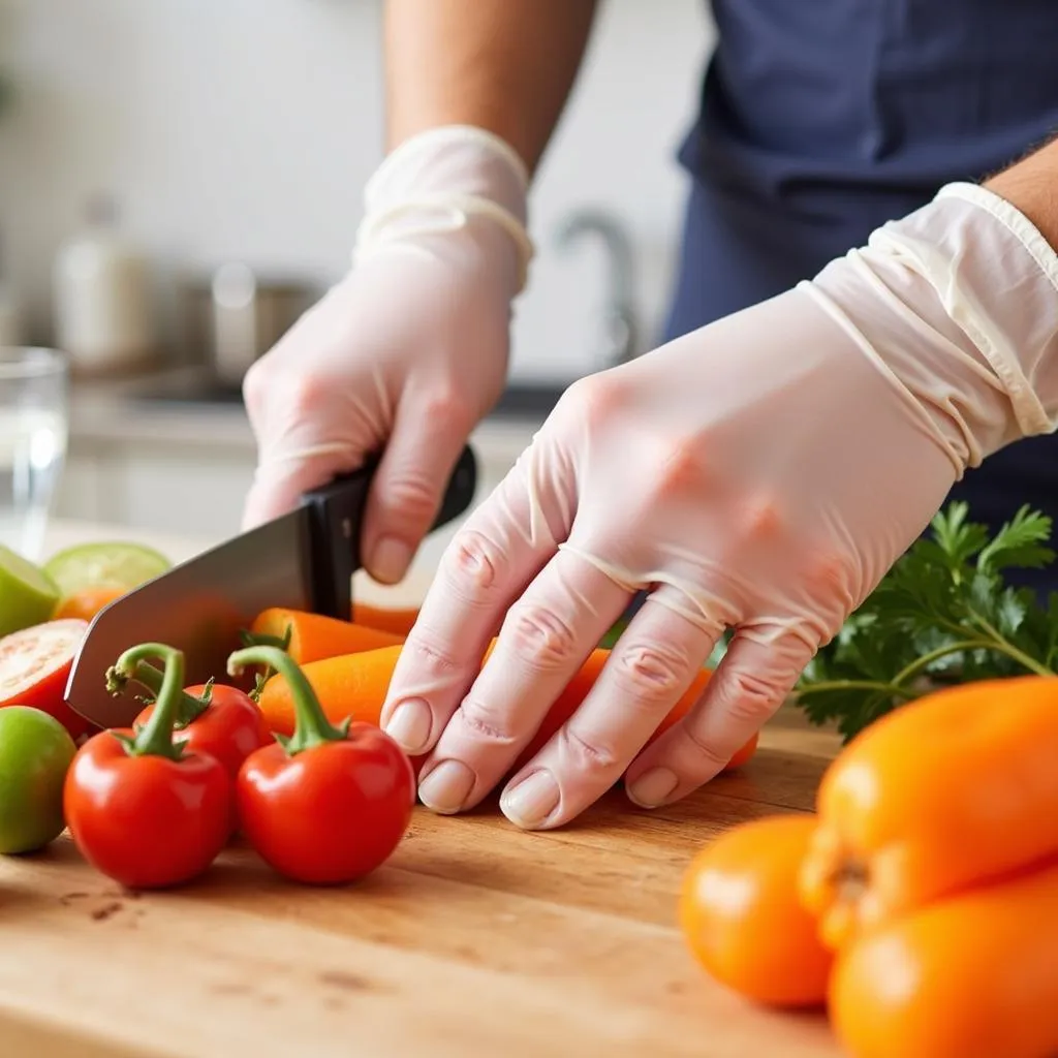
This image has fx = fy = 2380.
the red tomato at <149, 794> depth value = 67.0 cm
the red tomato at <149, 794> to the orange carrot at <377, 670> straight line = 12.8 cm
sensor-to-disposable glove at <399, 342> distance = 91.2 cm
